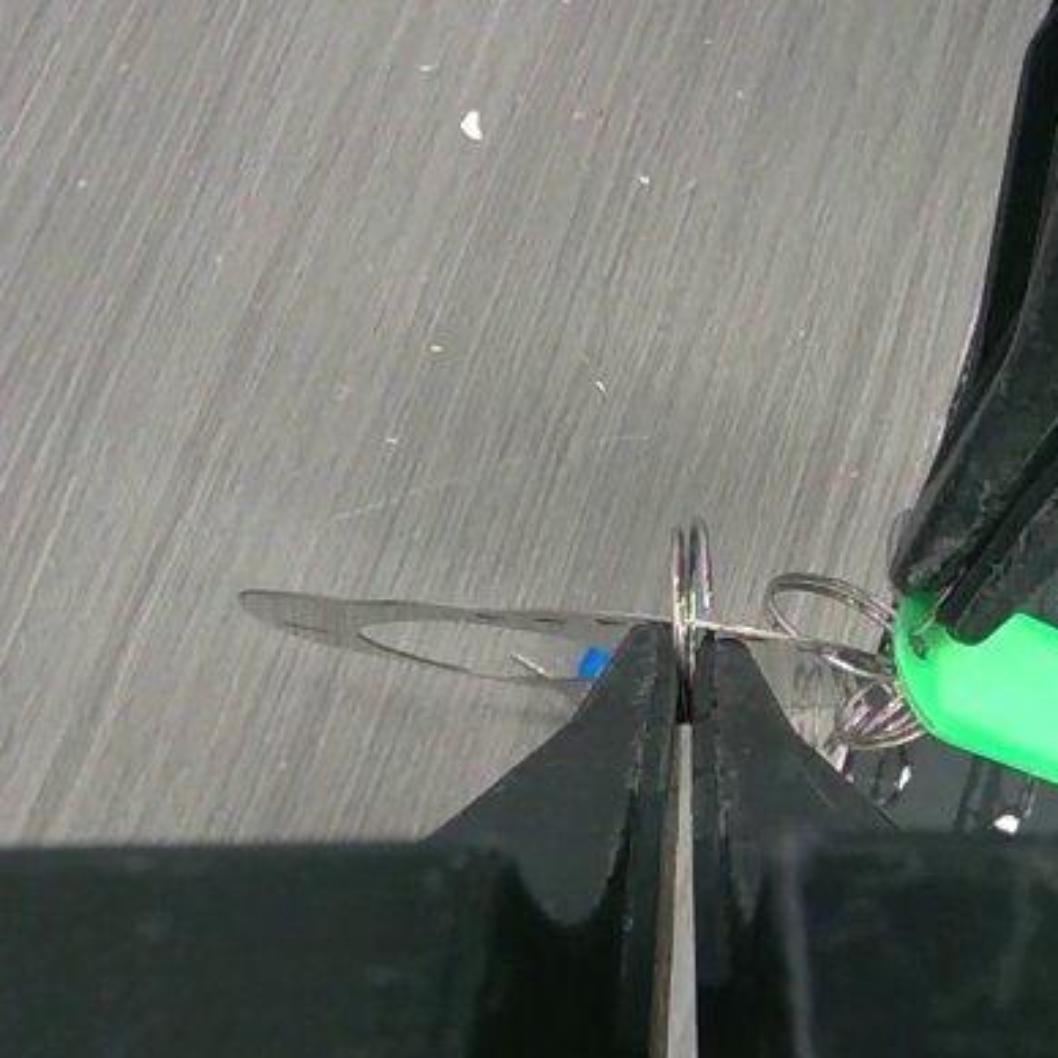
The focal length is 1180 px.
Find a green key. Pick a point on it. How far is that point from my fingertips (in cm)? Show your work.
Where the fingertips would meet: pixel (677, 650), depth ≈ 14.9 cm
Green key: pixel (1023, 699), depth ≈ 15.1 cm
Forward = object depth − fingertip depth = 15.1 − 14.9 = 0.2 cm
Right of the fingertips ≈ 4.4 cm
Down from the fingertips ≈ 0.7 cm
Distance = √(forward² + right² + down²) = √(0.2² + 4.4² + 0.7²) = 4.5 cm
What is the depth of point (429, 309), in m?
0.397
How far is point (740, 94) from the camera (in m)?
0.427
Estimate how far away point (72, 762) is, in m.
0.356
